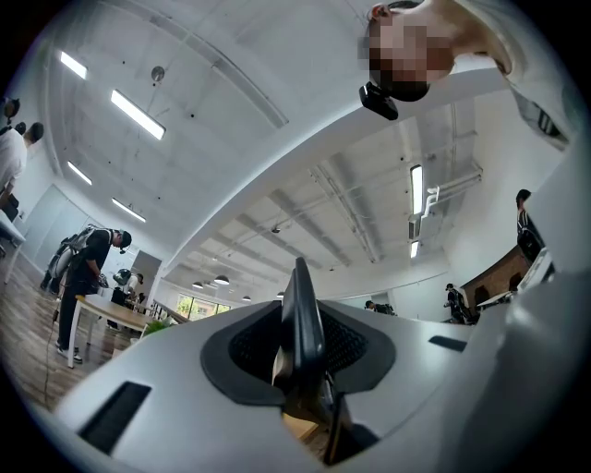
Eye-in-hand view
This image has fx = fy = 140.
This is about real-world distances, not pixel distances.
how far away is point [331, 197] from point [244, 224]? roughly 271cm
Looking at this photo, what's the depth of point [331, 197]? That's 277cm.
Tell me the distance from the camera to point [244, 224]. Estimated at 413cm.
